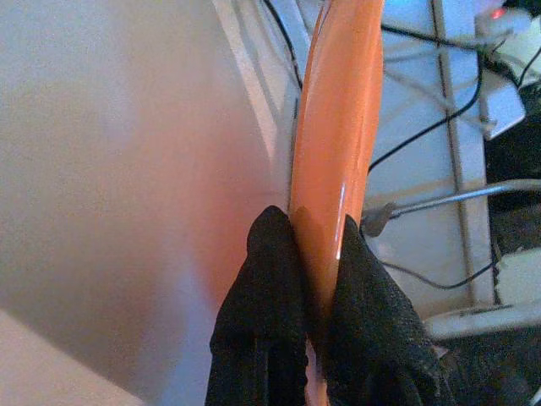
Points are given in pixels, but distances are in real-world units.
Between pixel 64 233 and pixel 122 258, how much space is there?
18 millimetres

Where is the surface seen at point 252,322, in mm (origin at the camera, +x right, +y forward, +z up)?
(-3, 62, -21)

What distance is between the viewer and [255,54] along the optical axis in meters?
0.325

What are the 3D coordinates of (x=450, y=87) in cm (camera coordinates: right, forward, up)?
(25.2, 47.3, 16.7)

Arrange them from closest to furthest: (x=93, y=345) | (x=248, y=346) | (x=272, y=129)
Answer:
1. (x=248, y=346)
2. (x=93, y=345)
3. (x=272, y=129)

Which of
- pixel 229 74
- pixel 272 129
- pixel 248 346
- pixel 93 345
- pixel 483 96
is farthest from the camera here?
pixel 483 96

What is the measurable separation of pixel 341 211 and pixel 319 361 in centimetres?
3.1

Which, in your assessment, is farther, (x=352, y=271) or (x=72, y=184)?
(x=72, y=184)

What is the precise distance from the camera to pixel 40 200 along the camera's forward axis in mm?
83

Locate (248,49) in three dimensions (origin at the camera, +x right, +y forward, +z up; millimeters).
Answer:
(-19, 308, 142)

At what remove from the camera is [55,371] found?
7.8 cm

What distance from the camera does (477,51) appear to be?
0.443 metres

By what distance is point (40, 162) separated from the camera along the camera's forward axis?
85mm

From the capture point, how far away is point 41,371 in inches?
2.97

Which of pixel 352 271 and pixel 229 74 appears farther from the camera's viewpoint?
pixel 229 74

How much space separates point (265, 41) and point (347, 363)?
363mm

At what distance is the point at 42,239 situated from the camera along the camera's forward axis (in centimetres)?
8.2

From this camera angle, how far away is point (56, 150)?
0.294 ft

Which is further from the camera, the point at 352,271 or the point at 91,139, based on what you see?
the point at 91,139

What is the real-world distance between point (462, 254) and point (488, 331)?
155 mm

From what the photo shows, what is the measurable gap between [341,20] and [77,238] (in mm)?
83

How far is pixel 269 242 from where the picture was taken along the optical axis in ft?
0.242

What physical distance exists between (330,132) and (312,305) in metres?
0.036
